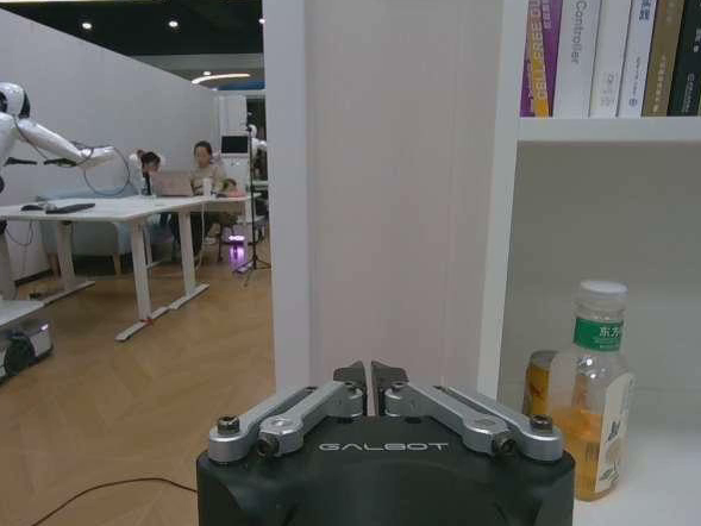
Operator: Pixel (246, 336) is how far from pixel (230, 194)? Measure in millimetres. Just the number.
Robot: 1753
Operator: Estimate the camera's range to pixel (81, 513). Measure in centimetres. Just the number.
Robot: 139.7
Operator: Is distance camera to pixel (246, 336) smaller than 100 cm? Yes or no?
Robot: No.
